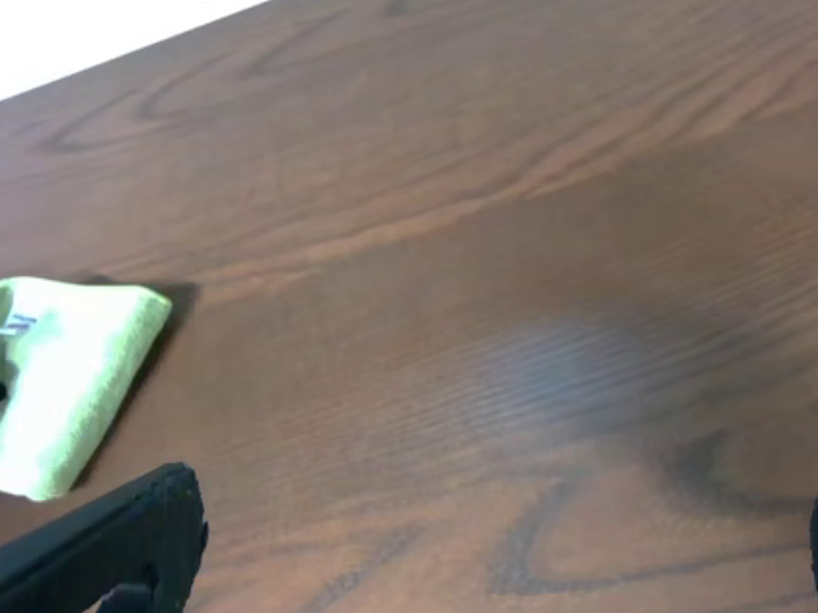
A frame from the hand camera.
Under 90cm from my fingertips to the cloth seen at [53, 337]? (Y/N) -> Y
